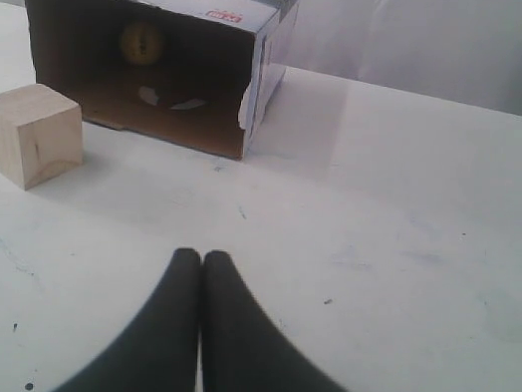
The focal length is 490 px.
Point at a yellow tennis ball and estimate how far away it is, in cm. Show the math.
Position in the image: (141, 43)
Edge pixels: (141, 22), (141, 65)
Apparent size = 65 − 22 = 43 px
Real size ≈ 5.6 cm
Depth = focal length × real size / apparent size = 490 × 5.6 / 43 = 63.8 cm
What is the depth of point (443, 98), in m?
0.74
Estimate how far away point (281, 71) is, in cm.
62.7
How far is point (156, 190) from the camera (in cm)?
43.6
